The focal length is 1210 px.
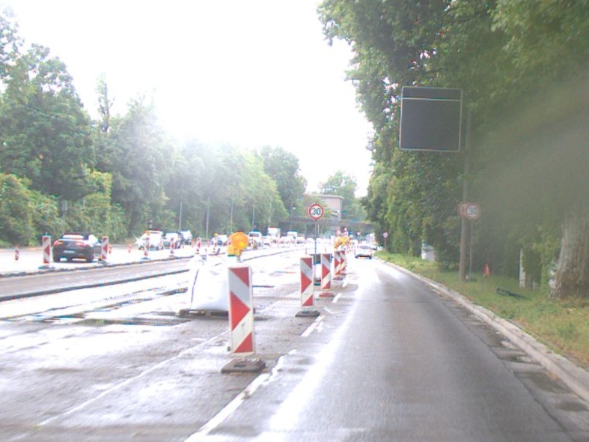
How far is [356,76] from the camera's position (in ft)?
179

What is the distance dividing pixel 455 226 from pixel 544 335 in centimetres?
3774

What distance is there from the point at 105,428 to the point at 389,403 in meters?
2.85

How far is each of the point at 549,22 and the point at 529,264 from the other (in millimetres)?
30158

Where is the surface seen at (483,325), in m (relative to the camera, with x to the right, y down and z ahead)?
(3.59, 1.90, 22.83)

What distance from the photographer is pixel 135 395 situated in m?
12.2

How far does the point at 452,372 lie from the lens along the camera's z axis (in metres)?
14.5

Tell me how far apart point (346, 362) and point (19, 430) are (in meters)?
6.14

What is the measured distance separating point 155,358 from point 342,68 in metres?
42.0

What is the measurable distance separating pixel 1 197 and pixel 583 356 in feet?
234

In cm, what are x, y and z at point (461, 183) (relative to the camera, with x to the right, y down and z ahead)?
(653, -139, 4710)

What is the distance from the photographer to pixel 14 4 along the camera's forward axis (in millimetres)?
61404

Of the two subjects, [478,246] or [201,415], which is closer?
[201,415]

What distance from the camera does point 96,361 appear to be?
612 inches

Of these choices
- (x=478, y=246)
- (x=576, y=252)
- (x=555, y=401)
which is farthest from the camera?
(x=478, y=246)

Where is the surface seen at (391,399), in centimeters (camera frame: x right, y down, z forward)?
(95, 168, 1187)

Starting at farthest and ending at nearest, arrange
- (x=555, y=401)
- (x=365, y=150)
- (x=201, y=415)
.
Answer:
1. (x=365, y=150)
2. (x=555, y=401)
3. (x=201, y=415)

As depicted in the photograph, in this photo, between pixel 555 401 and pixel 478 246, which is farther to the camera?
pixel 478 246

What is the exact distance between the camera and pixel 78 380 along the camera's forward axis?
45.5 ft

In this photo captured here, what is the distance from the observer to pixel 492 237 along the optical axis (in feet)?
178

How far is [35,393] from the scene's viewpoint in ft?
41.0

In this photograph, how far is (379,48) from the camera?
49.8 metres
